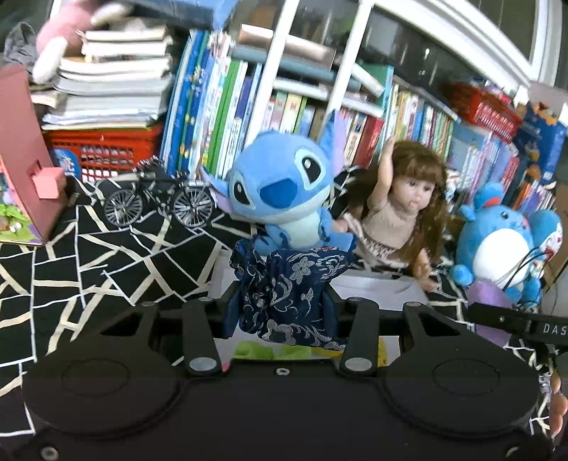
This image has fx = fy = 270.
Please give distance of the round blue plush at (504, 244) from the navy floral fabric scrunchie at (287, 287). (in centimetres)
Measured point to point, the round blue plush at (504, 244) and the navy floral fabric scrunchie at (287, 287) are 50.2 centimetres apart.
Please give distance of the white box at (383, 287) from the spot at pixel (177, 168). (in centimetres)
Measured point to point, the white box at (383, 287) and the spot at pixel (177, 168) are 36.8 centimetres apart.
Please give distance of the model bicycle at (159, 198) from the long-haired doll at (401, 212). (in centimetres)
Measured point to point, the model bicycle at (159, 198) and the long-haired doll at (401, 212) are 37.9 centimetres apart.
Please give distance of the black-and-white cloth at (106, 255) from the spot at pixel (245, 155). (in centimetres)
Measured point to point, the black-and-white cloth at (106, 255) and the spot at pixel (245, 155) are 22.7 centimetres apart.
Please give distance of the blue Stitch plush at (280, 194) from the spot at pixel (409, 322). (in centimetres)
Measured point to point, the blue Stitch plush at (280, 194) and the spot at pixel (409, 322) are 25.6 centimetres apart.
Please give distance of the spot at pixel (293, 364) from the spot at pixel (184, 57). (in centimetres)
Measured point to point, the spot at pixel (293, 364) and the spot at pixel (184, 57) are 38.5 centimetres apart.
